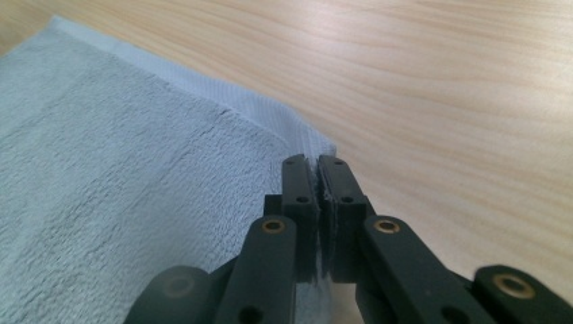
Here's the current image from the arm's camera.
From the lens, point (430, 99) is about 15.4 cm away.
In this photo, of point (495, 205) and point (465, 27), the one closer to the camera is point (495, 205).
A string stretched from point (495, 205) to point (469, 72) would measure 7.9 cm.
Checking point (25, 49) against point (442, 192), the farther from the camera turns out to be point (25, 49).
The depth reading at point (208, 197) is 13.6 cm.
